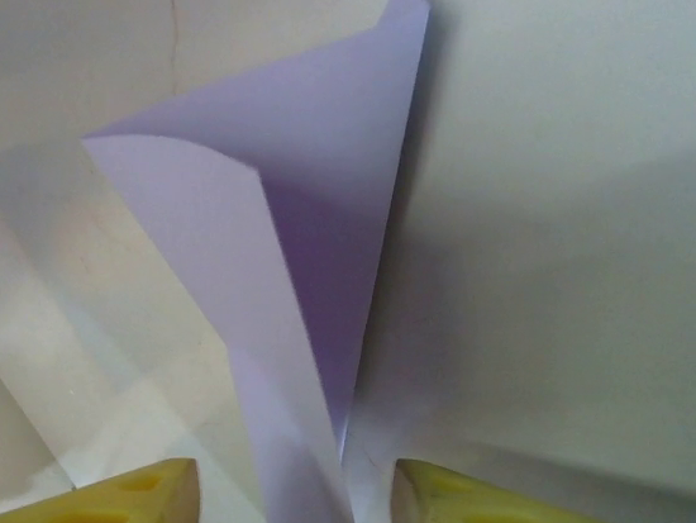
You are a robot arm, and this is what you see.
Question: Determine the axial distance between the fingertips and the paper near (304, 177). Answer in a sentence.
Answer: In the gripper's forward direction, the gap from the tips to the paper near (304, 177) measures 0.007 m.

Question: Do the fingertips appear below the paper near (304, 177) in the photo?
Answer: Yes.

